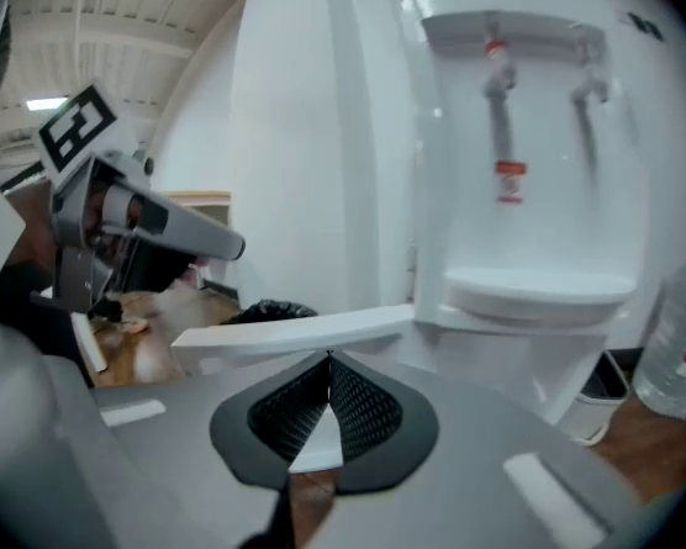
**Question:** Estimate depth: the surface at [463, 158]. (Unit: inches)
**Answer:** 5.9 inches

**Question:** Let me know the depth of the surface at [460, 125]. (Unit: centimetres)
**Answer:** 13.9 centimetres

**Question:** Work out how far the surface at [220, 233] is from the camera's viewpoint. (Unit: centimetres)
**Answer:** 11.7 centimetres

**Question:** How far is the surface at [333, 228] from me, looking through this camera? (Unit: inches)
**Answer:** 16.8 inches

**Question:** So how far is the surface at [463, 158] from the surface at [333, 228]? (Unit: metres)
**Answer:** 0.312 metres

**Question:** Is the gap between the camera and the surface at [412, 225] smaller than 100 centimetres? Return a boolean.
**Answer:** true

